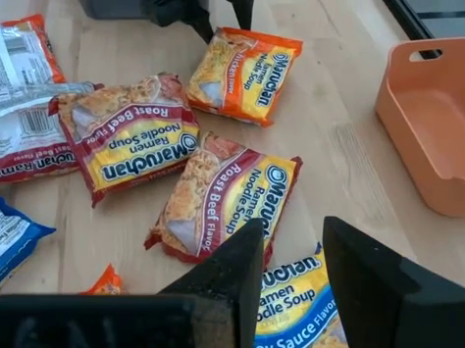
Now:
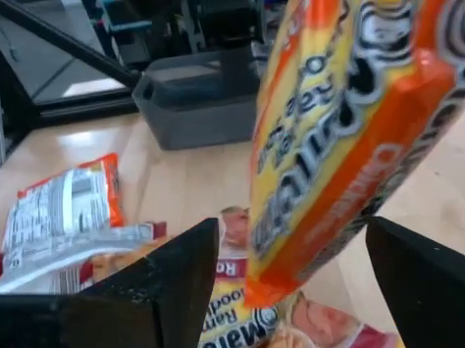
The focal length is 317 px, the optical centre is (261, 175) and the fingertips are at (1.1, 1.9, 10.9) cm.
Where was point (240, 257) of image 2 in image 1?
[172, 105]
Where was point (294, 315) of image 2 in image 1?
[206, 143]
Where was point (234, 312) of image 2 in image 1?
[167, 138]
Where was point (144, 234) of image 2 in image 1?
[88, 90]
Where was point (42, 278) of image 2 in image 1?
[11, 115]
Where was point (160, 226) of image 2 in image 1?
[98, 85]
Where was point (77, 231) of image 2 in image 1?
[25, 84]
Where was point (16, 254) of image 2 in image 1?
out of view
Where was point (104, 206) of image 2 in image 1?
[44, 64]
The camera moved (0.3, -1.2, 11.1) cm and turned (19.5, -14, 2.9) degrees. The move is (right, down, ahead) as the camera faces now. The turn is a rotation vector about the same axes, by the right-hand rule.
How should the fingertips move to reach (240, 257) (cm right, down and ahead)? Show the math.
Match in image 1: (172, 105)
Lens distortion: small
Corrected for the turn = (172, 105) rotated by (-19.5, 14, -2.9) degrees = (252, 218)
Parallax in y = 218 - 257 = -39 px
Pixels from centre = 218 - 175 = 43 px
Depth = (focal length * move down - pixels from centre * move ahead) / parallax = (317 * (-1.2) - 43 * 11.1) / (-39) = (-380.4 - 477.3) / (-39) = -857.7 / (-39) = 22.0 cm
Right of the camera = (x - centre x) * depth / focal length = (240 - 261) * 22.0 / 317 = -1.5 cm
Down from the camera = (y - centre y) * depth / focal length = (257 - 175) * 22.0 / 317 = 5.7 cm
From the fingertips = (right, down, depth) - fingertips = (-1.5, 5.7, 22.0) - (1.1, 1.9, 10.9) = (-2.6, 3.8, 11.1) cm
Between the fingers? no
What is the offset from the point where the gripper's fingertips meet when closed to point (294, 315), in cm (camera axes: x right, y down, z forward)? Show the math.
Match in image 1: (206, 143)
Lens distortion: small
Corrected for the turn = (206, 143) rotated by (-19.5, 14, -2.9) degrees = (286, 254)
Parallax in y = 254 - 315 = -61 px
Pixels from centre = 254 - 175 = 79 px
Depth = (focal length * move down - pixels from centre * move ahead) / parallax = (317 * (-1.2) - 79 * 11.1) / (-61) = (-380.4 - 876.9) / (-61) = -1257.3 / (-61) = 20.6 cm
Right of the camera = (x - centre x) * depth / focal length = (294 - 261) * 20.6 / 317 = 2.1 cm
Down from the camera = (y - centre y) * depth / focal length = (315 - 175) * 20.6 / 317 = 9.1 cm
From the fingertips = (right, down, depth) - fingertips = (2.1, 9.1, 20.6) - (1.1, 1.9, 10.9) = (1.0, 7.2, 9.7) cm
Between the fingers? no
